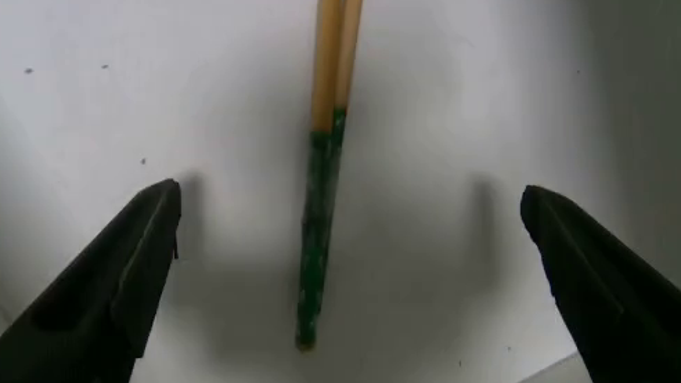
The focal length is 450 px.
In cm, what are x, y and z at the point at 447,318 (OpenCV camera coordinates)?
(4.1, 4.9, 17.4)

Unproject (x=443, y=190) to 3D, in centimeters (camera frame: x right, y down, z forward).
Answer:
(3.7, 0.0, 16.4)

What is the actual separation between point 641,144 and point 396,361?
0.128 metres

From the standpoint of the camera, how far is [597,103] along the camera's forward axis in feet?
0.571

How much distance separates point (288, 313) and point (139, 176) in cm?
6.9

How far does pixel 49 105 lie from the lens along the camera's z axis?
130mm

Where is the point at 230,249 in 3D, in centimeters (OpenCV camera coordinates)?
(-3.7, 2.0, 14.9)

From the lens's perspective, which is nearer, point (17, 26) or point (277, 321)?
point (17, 26)

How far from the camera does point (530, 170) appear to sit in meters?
0.171

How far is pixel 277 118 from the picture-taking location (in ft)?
0.477

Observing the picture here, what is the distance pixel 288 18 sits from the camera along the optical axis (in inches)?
5.57

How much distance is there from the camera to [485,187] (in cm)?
16.8

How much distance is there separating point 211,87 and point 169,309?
0.245ft

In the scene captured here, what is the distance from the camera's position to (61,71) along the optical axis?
0.422 feet

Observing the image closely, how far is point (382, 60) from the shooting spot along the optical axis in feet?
0.495

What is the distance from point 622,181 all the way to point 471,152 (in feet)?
0.223

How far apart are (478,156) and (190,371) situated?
0.128m

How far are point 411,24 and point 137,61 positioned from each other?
0.287 feet

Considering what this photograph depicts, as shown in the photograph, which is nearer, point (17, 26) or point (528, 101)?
point (17, 26)

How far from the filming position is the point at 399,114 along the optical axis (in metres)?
0.155

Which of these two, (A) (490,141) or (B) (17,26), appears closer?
(B) (17,26)
